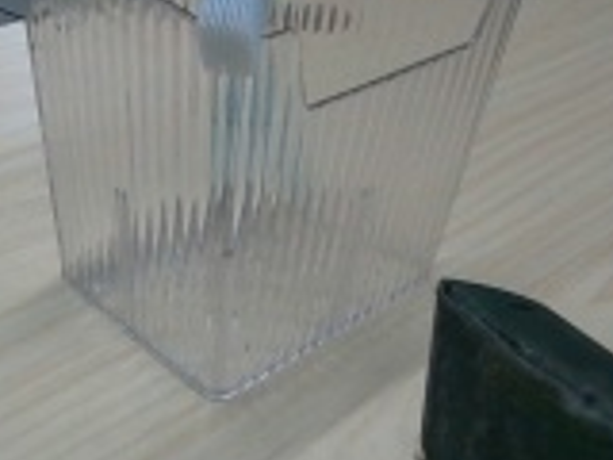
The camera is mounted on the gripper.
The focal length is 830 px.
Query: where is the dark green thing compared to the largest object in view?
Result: it's in front of it and off to the lower right.
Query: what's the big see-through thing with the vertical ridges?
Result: a clear ribbed container
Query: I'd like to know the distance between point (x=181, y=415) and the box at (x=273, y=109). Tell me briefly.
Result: Point (x=181, y=415) and the box at (x=273, y=109) sit about 8.9 centimeters from each other.
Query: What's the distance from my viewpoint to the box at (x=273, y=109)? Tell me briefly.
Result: From the viewpoint of this photo, the box at (x=273, y=109) is 18.1 centimeters away.
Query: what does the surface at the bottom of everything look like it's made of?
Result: it looks like pale wood or a wood-look laminate.
